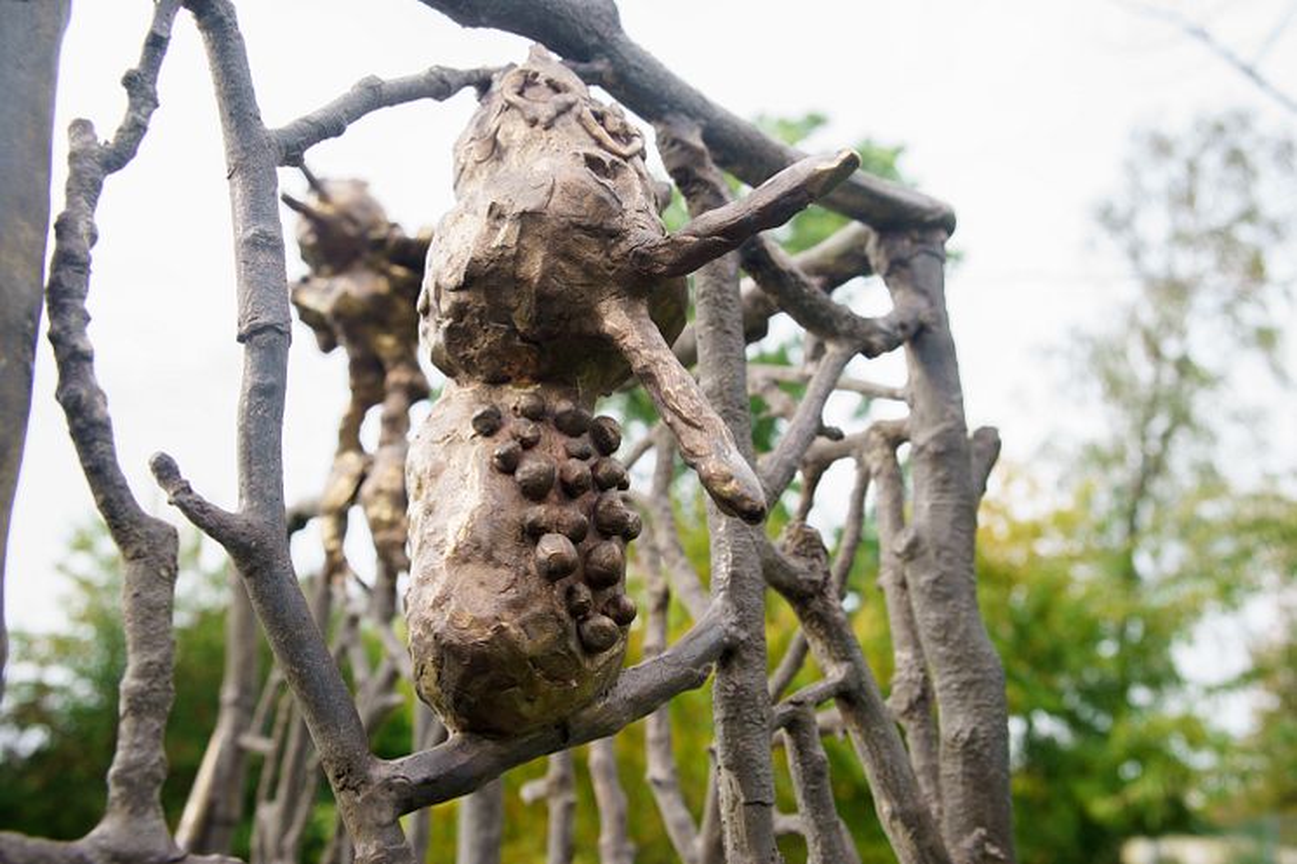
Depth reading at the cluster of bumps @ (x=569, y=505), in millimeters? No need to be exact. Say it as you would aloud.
eight hundred sixty-three millimetres
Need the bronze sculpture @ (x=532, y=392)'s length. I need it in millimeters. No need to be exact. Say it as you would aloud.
three hundred five millimetres
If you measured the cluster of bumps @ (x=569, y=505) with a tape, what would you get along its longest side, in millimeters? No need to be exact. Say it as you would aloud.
one hundred twenty-three millimetres
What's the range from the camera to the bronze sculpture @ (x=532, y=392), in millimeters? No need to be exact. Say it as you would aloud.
nine hundred millimetres
